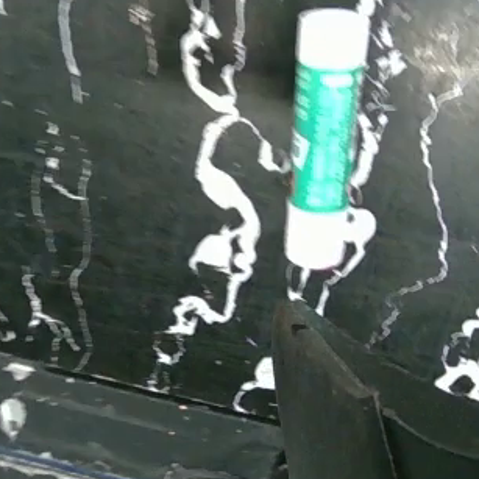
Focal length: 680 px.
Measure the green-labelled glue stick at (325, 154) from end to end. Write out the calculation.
True size ≈ 8.4 cm
Endpoints: (319, 269), (334, 8)
Size in pixels = √((334 - 319)² + (269 - 8)²) = 261 px
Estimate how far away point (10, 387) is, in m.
0.324
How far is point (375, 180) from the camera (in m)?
0.228
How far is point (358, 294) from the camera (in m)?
0.252
